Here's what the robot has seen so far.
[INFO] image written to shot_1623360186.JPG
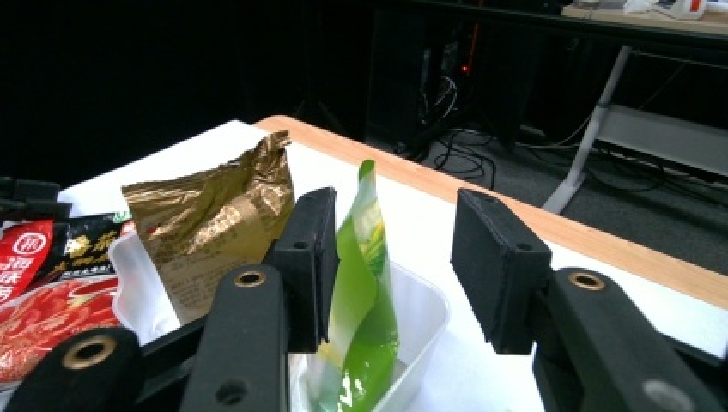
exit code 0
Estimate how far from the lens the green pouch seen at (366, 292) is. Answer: Roughly 13.6 centimeters.
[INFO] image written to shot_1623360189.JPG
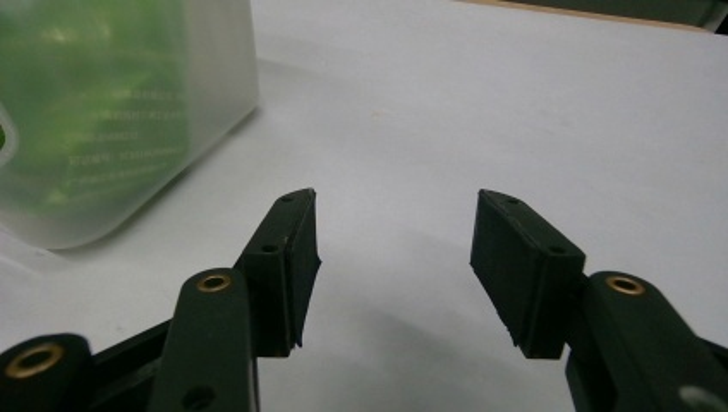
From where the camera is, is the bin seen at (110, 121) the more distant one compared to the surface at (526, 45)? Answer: No
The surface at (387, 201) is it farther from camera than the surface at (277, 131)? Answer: No
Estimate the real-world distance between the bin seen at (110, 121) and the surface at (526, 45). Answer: Best guess: 27.1 centimeters.
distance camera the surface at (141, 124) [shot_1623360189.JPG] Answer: Depth: 13.8 centimeters.
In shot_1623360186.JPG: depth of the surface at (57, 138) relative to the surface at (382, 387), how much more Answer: About 80.1 centimeters further away.
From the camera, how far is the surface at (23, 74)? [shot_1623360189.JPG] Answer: I'd estimate 10.0 centimeters.
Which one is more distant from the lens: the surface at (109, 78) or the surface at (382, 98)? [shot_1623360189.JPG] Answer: The surface at (382, 98), by depth.
